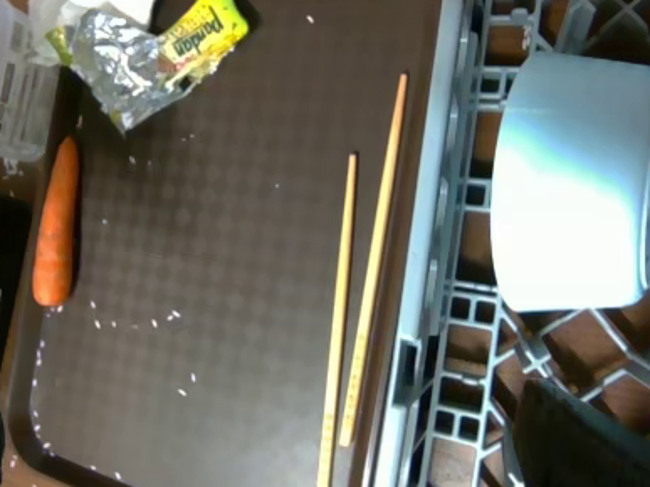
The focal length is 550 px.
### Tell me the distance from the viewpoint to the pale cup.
8.1 in

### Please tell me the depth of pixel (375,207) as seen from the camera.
14.0 in

